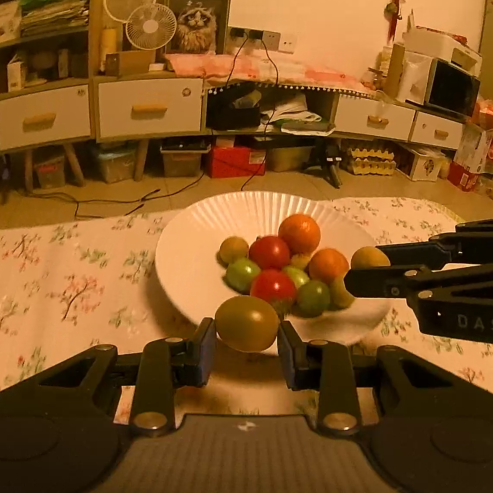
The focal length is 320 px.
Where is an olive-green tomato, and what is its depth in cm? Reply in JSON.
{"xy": [247, 323], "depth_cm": 14.5}
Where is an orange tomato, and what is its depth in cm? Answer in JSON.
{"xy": [299, 229], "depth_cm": 29.5}
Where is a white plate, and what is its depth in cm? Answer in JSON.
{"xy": [189, 272], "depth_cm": 26.7}
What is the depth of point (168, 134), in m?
1.061
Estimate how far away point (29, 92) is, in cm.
78.2
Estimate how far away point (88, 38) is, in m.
0.758
